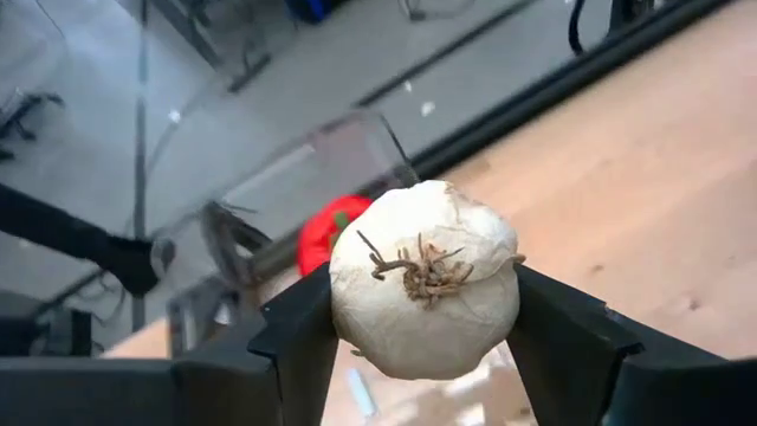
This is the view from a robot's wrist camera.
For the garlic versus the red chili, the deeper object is the red chili.
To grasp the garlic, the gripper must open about 44 millimetres.
